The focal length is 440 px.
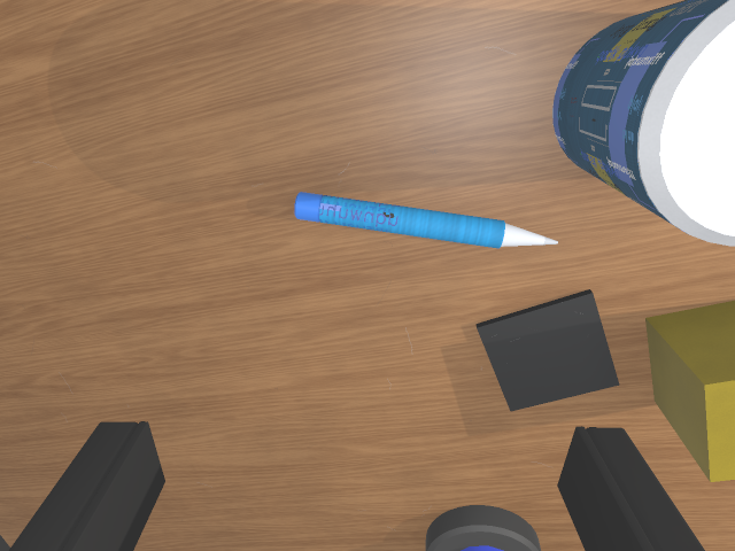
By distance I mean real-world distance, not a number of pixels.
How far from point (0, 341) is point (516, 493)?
0.408 m

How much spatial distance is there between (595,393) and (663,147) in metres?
0.209

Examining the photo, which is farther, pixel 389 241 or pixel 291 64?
pixel 389 241

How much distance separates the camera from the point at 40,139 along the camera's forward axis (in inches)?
10.50

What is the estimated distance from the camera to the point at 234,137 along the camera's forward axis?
9.87 inches

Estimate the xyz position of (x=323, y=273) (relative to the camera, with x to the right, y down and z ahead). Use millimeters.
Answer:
(-28, -1, 279)

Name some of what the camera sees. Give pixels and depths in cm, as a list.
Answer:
- can [659, 114]: 12.3 cm
- tile [549, 351]: 27.5 cm
- marker [414, 222]: 24.1 cm

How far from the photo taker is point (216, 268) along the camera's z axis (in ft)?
0.943

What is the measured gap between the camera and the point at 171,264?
291 millimetres

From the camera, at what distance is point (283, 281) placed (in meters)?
0.285

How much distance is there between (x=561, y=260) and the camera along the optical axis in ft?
0.837

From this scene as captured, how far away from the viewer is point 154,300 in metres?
0.304

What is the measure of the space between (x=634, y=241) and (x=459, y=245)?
95 millimetres

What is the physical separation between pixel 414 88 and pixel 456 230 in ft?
0.251

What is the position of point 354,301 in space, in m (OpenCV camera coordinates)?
(-0.008, 0.017, 0.284)

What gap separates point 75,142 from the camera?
265 mm

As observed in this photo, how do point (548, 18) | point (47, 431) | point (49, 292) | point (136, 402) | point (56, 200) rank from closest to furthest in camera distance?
point (548, 18)
point (56, 200)
point (49, 292)
point (136, 402)
point (47, 431)

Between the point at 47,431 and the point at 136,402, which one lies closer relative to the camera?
the point at 136,402
